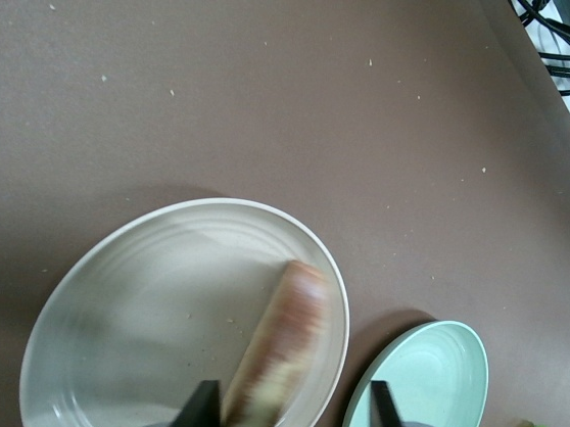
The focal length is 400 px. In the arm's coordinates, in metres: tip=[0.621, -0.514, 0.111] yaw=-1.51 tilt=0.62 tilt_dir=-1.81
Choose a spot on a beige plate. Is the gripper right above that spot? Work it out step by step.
Beige plate: at (142, 306)
Where the gripper would land: (287, 392)
Error right in the picture ≈ -0.036 m
Error up in the picture ≈ 0.013 m
Picture right, in the arm's axes = (cos(yaw), sin(yaw)) = (cos(-1.51), sin(-1.51)) = (0.061, -0.998)
Picture up, in the arm's axes = (-sin(yaw), cos(yaw)) = (0.998, 0.061)
Move = error right × picture right + error up × picture up = -0.036 × (0.061, -0.998) + 0.013 × (0.998, 0.061) = (0.011, 0.037) m
Target = tip + move = (0.621, -0.514) + (0.011, 0.037) = (0.632, -0.477) m
Length of the move = √(0.011² + 0.037²) = 0.039 m
Lined up (within 0.02 m)? 0.039 ≥ 0.02, so no
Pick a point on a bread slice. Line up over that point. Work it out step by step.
Bread slice: at (280, 348)
Where the gripper would land: (287, 392)
Error right in the picture ≈ 0.003 m
Error up in the picture ≈ 0.015 m
Picture right, in the arm's axes = (cos(yaw), sin(yaw)) = (cos(-1.51), sin(-1.51)) = (0.061, -0.998)
Picture up, in the arm's axes = (-sin(yaw), cos(yaw)) = (0.998, 0.061)
Move = error right × picture right + error up × picture up = 0.003 × (0.061, -0.998) + 0.015 × (0.998, 0.061) = (0.015, -0.002) m
Target = tip + move = (0.621, -0.514) + (0.015, -0.002) = (0.636, -0.516) m
Length of the move = √(0.015² + (-0.002)²) = 0.015 m
Already lined up (within 0.02 m)? 0.015 < 0.02, so yes
